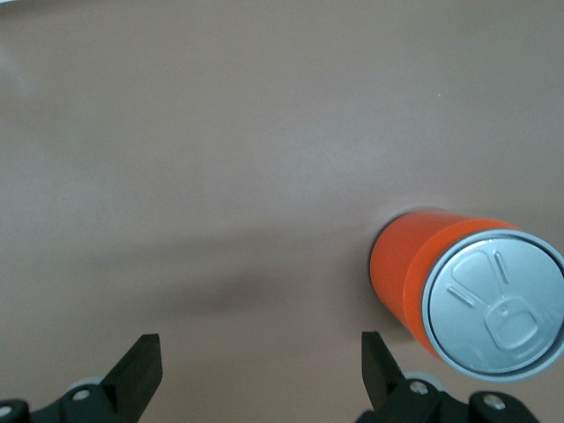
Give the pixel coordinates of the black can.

Can't see any black can

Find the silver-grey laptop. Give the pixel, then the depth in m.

No silver-grey laptop in view

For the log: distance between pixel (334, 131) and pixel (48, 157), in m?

About 0.477 metres

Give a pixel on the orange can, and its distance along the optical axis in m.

(432, 273), 0.357 metres

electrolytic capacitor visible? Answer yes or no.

No

